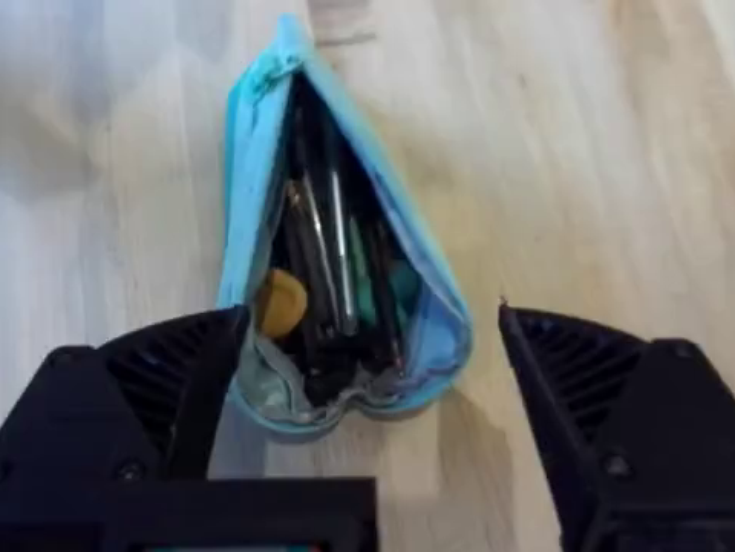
Between pixel <457, 465> and pixel <588, 48>, the one more in the foreground is pixel <457, 465>.
Pixel <467, 247> sits 366 millimetres from the camera.
Looking at pixel <619, 143> and pixel <175, 292>, what sits nearer the lens is pixel <175, 292>.
Pixel <133, 267> appears at a camera distance of 335 millimetres.
Relative to the camera, pixel <2, 358> sits at a depth of 315 millimetres.
Going straight from pixel <133, 267> to pixel <467, 247> covers 208 millimetres.
